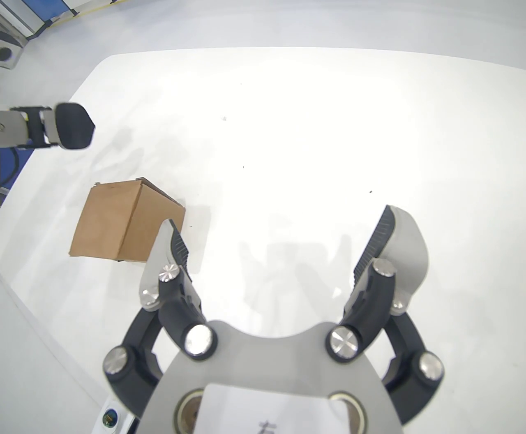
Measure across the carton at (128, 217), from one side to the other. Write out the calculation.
True size ≈ 8.2 cm
Opposite edges: (124, 260), (132, 180)
Size in pixels = sqrt((132 - 124)^2 + (260 - 180)^2) = 80 px
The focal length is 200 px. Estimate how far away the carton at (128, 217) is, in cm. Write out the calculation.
Distance = focal length * true size / size in pixels = 200 * 8.2 / 80 = 20.5 cm
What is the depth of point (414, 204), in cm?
22.2
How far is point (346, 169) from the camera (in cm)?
25.5
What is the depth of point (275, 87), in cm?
33.3
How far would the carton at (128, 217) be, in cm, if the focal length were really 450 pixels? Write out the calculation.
Distance = focal length * true size / size in pixels = 450 * 8.2 / 80 = 46.1 cm
